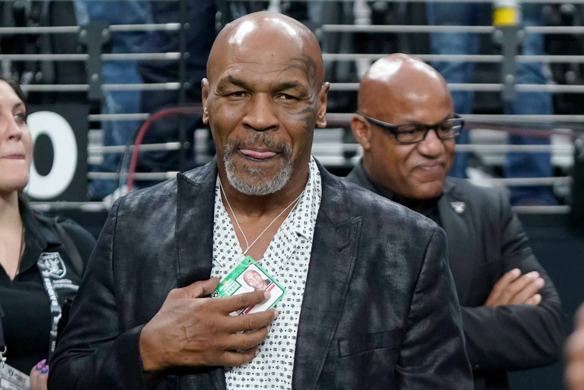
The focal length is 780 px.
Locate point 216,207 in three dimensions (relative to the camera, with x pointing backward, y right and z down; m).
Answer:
(-2.43, -0.23, 0.04)

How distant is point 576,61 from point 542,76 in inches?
10.9

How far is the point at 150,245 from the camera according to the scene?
7.54 feet

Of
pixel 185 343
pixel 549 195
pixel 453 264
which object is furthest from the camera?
pixel 549 195

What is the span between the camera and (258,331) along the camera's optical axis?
208 centimetres

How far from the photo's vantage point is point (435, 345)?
2.20 metres

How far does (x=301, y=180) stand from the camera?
2.43 metres

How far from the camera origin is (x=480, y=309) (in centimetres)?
311

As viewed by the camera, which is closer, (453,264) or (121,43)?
(453,264)

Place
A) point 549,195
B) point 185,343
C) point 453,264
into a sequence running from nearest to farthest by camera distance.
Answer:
1. point 185,343
2. point 453,264
3. point 549,195

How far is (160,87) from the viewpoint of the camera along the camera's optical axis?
522 centimetres

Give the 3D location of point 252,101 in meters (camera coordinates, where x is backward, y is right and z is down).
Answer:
(-2.29, -0.12, -0.28)

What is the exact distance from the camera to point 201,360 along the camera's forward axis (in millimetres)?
2078

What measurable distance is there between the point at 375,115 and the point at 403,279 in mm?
1223

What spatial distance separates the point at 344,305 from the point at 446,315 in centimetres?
30

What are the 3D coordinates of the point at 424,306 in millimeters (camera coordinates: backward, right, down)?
(-2213, 376, 317)

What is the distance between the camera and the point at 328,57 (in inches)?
210

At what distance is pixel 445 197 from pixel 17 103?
196 cm

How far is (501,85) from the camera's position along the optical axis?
5.29 metres

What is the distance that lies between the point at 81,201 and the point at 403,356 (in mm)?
3155

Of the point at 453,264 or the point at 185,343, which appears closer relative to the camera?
the point at 185,343

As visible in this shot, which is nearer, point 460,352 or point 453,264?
point 460,352

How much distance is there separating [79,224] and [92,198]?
45 centimetres
